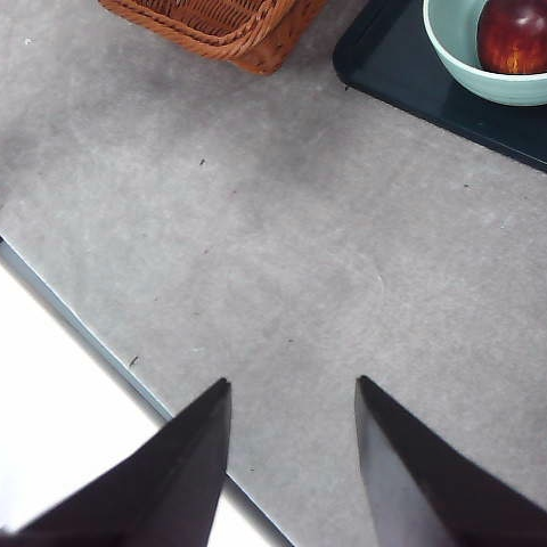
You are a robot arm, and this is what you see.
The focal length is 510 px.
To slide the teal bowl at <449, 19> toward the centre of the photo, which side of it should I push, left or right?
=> right
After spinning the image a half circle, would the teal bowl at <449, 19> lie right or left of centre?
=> left
